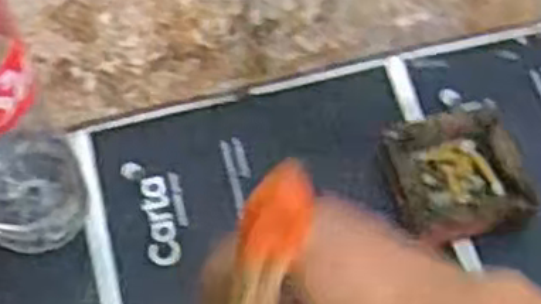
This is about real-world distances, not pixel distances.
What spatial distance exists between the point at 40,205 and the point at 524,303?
1.618 ft

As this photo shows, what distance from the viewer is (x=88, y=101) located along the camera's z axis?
2.881 feet

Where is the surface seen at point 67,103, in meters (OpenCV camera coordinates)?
(-0.178, -0.042, 0.870)

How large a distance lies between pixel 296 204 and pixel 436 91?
1.673 ft

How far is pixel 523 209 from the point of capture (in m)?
0.76

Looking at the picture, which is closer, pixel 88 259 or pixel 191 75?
pixel 88 259

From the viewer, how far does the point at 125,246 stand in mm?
814

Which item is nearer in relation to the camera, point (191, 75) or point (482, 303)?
point (482, 303)

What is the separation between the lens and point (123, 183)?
2.786 feet

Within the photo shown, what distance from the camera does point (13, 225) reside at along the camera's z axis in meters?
0.81

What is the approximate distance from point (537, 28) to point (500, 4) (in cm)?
5.3

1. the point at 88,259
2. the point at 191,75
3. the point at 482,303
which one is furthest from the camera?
the point at 191,75

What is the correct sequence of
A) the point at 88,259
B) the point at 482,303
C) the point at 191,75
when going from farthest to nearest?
the point at 191,75
the point at 88,259
the point at 482,303

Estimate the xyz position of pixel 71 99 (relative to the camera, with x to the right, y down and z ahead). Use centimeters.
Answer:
(-17.4, -4.5, 87.0)

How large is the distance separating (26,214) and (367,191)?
285 mm

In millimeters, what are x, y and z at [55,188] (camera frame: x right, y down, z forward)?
(-177, 31, 816)

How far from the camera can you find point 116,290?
2.602 ft

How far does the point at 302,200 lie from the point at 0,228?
0.47 metres

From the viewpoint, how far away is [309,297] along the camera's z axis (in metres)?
0.45

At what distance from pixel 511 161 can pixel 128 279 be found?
0.33 meters

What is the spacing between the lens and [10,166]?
0.81 m

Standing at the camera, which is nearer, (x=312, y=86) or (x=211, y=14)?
(x=211, y=14)

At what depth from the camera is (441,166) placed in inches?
31.60
